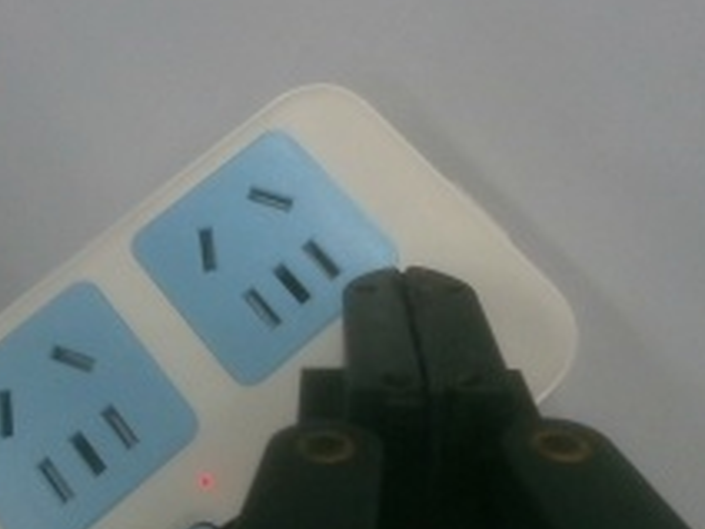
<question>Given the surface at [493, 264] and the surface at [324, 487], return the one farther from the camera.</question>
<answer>surface at [493, 264]</answer>
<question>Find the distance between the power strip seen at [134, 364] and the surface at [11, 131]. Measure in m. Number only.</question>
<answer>0.081</answer>
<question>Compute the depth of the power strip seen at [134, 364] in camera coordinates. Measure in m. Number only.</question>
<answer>0.118</answer>
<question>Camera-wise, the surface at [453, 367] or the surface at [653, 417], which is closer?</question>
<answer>surface at [453, 367]</answer>
